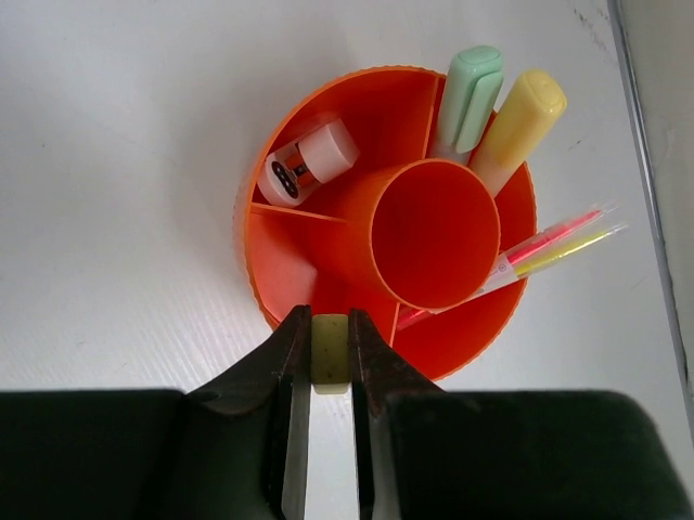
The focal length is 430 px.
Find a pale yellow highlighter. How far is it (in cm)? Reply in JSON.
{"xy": [534, 105], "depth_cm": 16.6}
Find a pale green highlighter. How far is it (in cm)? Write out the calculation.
Pixel: (475, 78)
Endpoints: (442, 96), (492, 108)
Size in the image = √((492 - 442)² + (108 - 96)²) = 51 px
Physical size ≈ 2.2 cm
Distance from the camera = focal length · physical size / size in the image = 430 · 2.2 / 51 = 18.5 cm
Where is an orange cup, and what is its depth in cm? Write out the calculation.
Pixel: (415, 241)
Endpoints: (325, 194), (495, 258)
Size in the image = √((495 - 325)² + (258 - 194)²) = 182 px
Physical size ≈ 8.6 cm
Distance from the camera = focal length · physical size / size in the image = 430 · 8.6 / 182 = 20.3 cm
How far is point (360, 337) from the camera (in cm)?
10.8
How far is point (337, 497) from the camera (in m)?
0.301
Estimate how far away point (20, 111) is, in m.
0.213
